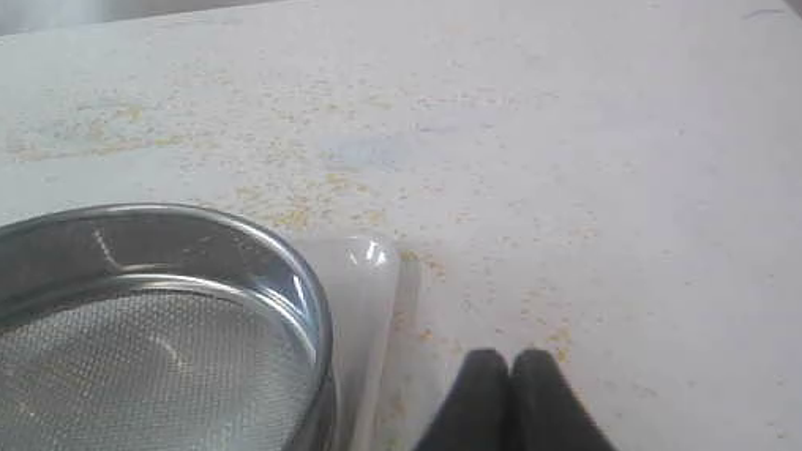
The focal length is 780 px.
State whether the sieve at (141, 396) appears left or right of the gripper.
Left

depth from camera for the sieve at (141, 396)
About 32.1 centimeters

